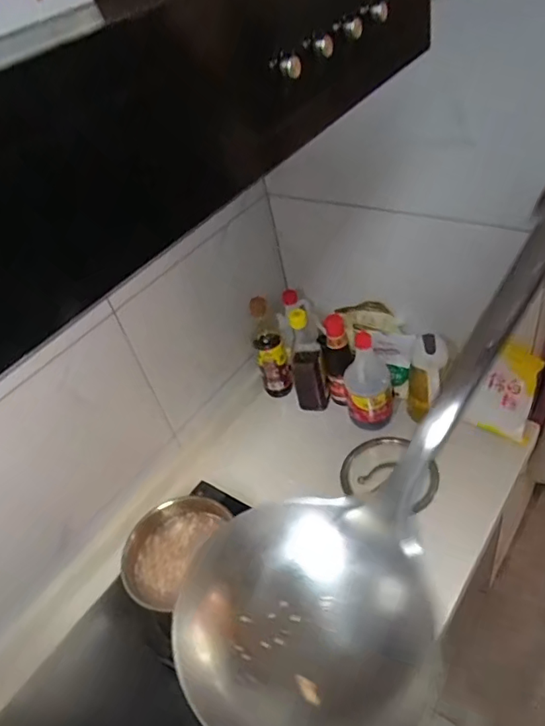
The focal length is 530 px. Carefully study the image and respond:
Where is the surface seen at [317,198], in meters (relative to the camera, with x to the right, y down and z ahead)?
(0.096, -0.350, 1.126)

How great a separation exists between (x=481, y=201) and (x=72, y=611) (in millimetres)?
1057

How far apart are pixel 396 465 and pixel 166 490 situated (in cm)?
45.4

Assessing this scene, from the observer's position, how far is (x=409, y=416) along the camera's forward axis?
1.160m

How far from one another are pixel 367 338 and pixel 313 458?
333mm

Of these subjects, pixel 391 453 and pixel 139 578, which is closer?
pixel 139 578

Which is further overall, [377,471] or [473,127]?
[377,471]

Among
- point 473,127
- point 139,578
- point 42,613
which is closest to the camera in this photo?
point 473,127

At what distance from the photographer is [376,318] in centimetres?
113.1

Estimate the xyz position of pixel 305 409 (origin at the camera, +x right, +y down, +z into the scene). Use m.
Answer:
(0.076, 0.106, 1.202)

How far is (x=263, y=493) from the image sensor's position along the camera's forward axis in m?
1.127

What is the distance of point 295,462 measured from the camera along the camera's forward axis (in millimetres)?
1187

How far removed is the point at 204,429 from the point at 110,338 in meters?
0.301

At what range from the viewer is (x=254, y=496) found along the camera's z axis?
110.6 centimetres

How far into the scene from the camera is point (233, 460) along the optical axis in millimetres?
1122

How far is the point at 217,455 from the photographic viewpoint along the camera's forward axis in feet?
3.626

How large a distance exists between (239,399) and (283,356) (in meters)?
0.139

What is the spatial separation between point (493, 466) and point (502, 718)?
0.895 meters

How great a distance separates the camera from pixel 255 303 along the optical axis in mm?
1087

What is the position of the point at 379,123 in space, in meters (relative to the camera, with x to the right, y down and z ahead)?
(0.161, -0.360, 0.796)

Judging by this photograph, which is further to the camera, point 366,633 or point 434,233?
point 434,233

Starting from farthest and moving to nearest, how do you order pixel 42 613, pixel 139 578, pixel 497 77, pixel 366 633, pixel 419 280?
pixel 419 280, pixel 42 613, pixel 139 578, pixel 497 77, pixel 366 633

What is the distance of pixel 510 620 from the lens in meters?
1.643
